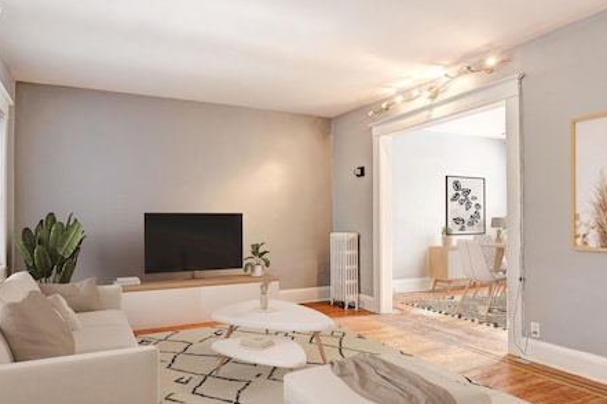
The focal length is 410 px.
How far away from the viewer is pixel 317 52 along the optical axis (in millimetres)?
3746

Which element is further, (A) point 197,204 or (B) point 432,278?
(B) point 432,278

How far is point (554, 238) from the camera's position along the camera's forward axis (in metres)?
3.42

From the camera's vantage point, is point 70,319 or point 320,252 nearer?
point 70,319

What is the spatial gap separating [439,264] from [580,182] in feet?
12.5

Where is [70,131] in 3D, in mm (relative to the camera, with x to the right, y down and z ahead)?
(-2592, -783, 4444)

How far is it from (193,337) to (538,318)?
120 inches

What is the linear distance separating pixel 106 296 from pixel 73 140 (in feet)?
6.40

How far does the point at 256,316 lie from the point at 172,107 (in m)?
3.01

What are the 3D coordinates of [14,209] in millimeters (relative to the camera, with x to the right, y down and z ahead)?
(-3070, 82, 4163)

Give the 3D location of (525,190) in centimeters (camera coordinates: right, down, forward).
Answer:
(183, -9, 362)

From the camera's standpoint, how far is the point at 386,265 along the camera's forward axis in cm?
520

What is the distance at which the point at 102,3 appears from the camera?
2.77 metres

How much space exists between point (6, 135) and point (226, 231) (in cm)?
250

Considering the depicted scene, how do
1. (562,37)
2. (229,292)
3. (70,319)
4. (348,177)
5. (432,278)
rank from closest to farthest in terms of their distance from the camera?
(70,319) → (562,37) → (229,292) → (348,177) → (432,278)

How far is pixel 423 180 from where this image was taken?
7.22 m

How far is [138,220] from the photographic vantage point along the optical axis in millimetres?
4757

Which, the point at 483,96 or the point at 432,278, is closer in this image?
the point at 483,96

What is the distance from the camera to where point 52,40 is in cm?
330

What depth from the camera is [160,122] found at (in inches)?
194

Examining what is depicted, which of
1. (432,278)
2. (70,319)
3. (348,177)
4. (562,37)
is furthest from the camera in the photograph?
(432,278)

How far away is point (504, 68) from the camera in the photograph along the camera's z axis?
3815 mm

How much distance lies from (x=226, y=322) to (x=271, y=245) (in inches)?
98.4
